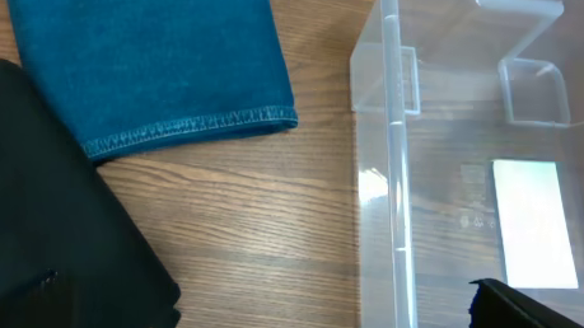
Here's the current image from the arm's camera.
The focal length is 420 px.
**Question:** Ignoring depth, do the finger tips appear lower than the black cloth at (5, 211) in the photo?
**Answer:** Yes.

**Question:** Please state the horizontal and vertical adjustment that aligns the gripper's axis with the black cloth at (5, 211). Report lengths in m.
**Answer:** 0.192 m to the left; 0.100 m down.

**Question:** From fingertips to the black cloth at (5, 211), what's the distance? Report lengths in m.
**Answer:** 0.278 m.

